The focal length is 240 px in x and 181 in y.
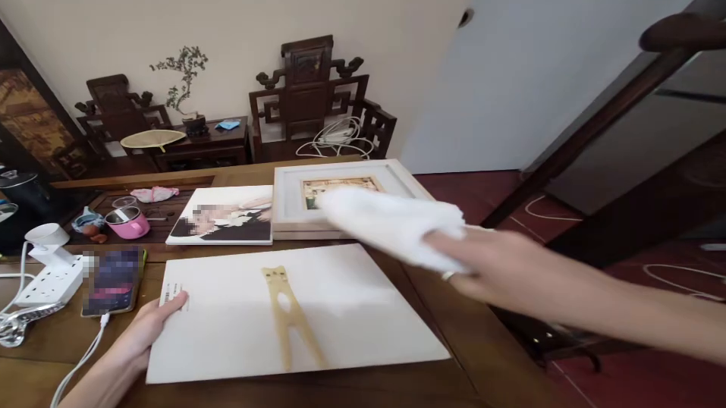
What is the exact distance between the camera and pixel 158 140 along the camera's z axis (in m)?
0.912

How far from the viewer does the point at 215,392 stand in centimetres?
17.6

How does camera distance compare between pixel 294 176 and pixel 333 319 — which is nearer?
pixel 333 319

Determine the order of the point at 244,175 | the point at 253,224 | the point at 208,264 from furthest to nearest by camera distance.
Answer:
the point at 244,175 > the point at 253,224 > the point at 208,264

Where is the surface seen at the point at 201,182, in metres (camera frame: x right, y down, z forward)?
(-0.420, -0.103, 0.610)

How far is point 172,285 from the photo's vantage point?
9.63 inches

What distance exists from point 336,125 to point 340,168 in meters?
0.959

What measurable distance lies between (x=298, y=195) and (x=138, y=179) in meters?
0.579

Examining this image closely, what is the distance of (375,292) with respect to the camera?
1.092 feet

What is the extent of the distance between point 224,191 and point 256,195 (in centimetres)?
8.7

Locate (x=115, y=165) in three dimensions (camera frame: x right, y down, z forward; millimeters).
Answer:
(-1524, -414, 1172)

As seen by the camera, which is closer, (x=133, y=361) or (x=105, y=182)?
(x=133, y=361)

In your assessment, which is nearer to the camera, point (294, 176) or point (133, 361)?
point (133, 361)

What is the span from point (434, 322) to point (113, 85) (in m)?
1.793

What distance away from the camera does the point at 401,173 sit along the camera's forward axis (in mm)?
595

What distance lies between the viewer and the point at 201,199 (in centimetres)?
48.7

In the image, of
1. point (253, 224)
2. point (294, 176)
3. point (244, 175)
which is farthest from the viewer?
point (244, 175)

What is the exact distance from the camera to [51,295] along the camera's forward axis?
18.9cm

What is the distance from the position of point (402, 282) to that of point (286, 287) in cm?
17.5

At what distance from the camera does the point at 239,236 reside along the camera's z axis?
1.317ft

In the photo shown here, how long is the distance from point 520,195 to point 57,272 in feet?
3.559

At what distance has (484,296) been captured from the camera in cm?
25.0

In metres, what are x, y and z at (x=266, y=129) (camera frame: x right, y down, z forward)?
(-0.510, -0.586, 1.433)
